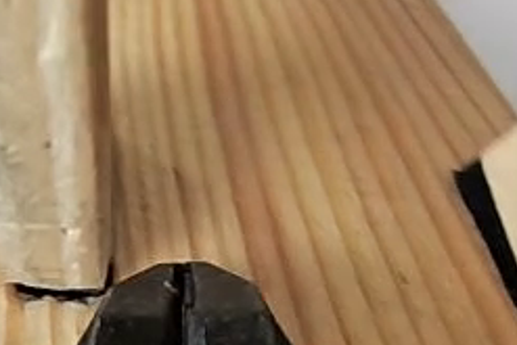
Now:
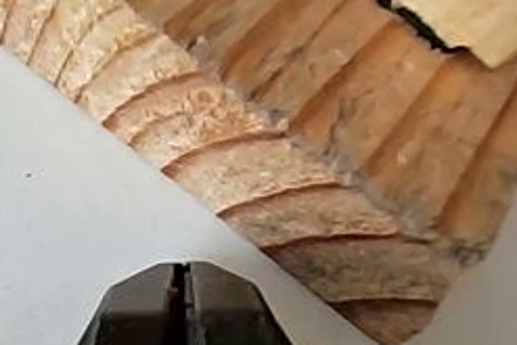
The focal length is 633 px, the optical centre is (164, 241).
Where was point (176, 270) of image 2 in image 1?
on the gripper
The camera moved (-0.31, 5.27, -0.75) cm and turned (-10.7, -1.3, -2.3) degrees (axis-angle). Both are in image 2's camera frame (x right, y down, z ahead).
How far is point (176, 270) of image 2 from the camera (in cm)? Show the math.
Same point in image 1: it moves with the camera, so can't triangulate
Depth ≈ 8.4 cm
